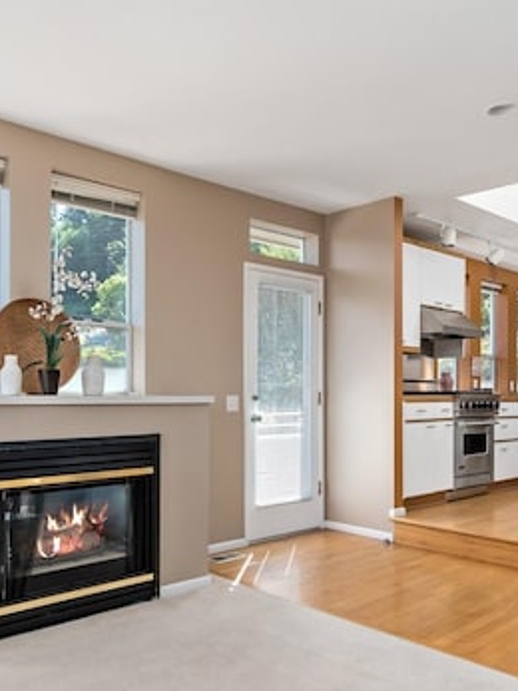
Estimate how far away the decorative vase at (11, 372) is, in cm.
322.7
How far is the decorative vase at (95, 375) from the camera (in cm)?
353.3
